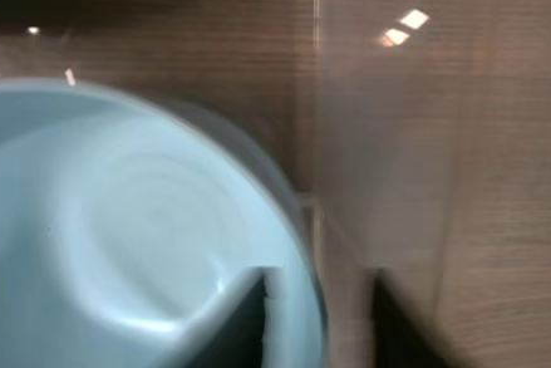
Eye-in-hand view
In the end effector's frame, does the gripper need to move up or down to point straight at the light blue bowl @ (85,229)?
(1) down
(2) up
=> (1) down
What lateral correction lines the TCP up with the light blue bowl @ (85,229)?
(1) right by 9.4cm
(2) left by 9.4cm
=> (2) left by 9.4cm
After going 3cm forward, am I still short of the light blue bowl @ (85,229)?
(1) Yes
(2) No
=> (1) Yes
